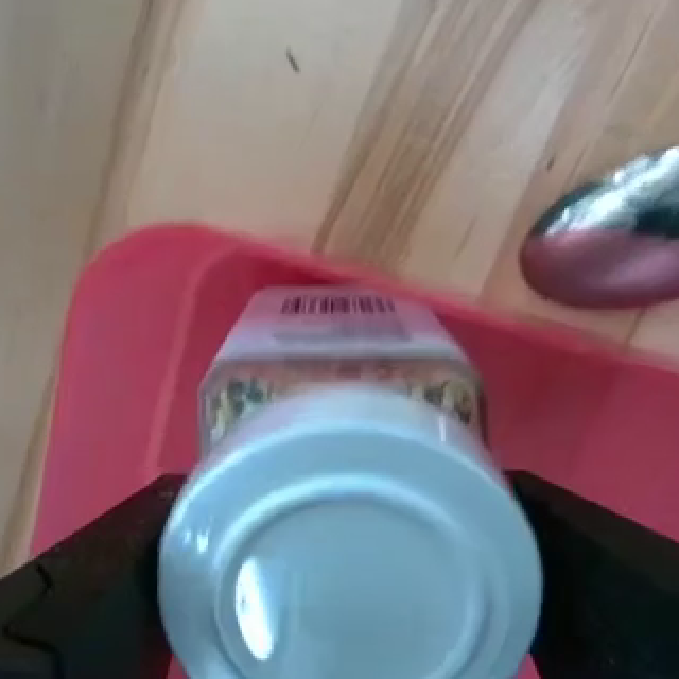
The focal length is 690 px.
Is the pixel column number of the white lid higher than that of the image's centre column?
no
If the white lid and the spice jar traded places, would the white lid end up to the left or right of the spice jar?
right
